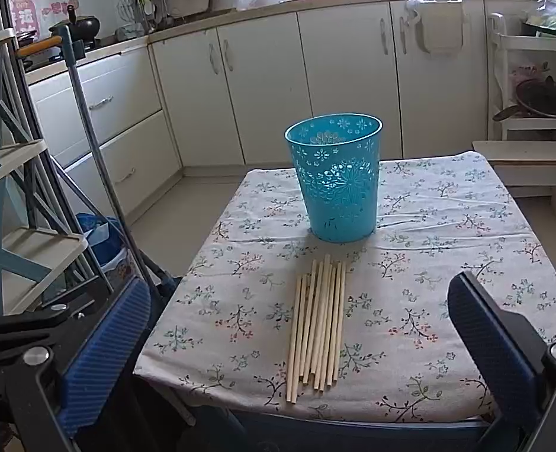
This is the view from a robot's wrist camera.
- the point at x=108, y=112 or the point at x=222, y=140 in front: The point at x=108, y=112.
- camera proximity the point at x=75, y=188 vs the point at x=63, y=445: The point at x=63, y=445.
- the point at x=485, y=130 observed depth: 1.27 metres.
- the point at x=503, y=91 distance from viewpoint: 1.02 metres.
